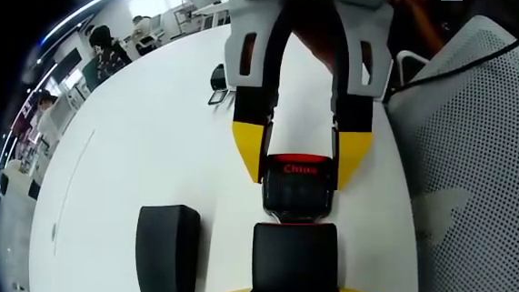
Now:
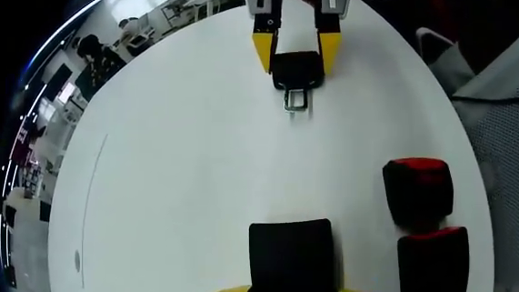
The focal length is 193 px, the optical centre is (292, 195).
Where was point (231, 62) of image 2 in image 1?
[190, 80]
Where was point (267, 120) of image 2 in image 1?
[193, 131]
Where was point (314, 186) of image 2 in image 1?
[206, 185]
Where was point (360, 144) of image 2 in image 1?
hidden
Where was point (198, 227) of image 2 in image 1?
[130, 209]
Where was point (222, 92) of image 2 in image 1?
[174, 106]
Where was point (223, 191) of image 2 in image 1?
[150, 184]
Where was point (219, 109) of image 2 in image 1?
[167, 121]
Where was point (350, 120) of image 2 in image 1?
hidden
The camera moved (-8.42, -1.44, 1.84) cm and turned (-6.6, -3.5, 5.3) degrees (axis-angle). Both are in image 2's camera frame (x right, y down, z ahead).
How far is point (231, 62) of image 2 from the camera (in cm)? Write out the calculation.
Match in image 1: (190, 80)
Lens distortion: too large to triangulate
Depth by eye ≈ 20.8 cm
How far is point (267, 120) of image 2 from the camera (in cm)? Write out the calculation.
Match in image 1: (193, 131)
Lens distortion: too large to triangulate
Depth by eye ≈ 16.6 cm
